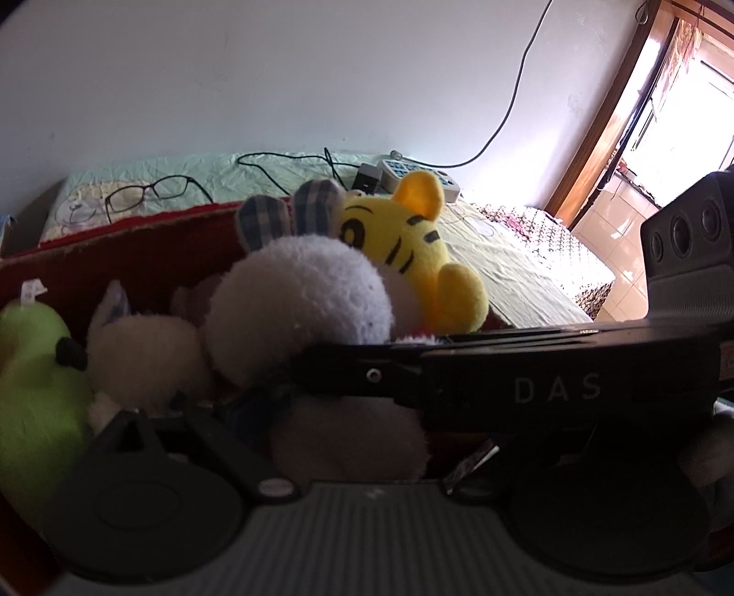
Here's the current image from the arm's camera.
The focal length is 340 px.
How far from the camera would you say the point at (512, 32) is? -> around 623 millimetres
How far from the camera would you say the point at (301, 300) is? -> around 116 millimetres
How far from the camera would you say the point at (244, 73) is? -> around 445 millimetres
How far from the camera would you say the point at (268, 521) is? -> around 49 millimetres
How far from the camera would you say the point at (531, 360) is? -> around 69 millimetres
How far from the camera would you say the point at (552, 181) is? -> around 1276 millimetres
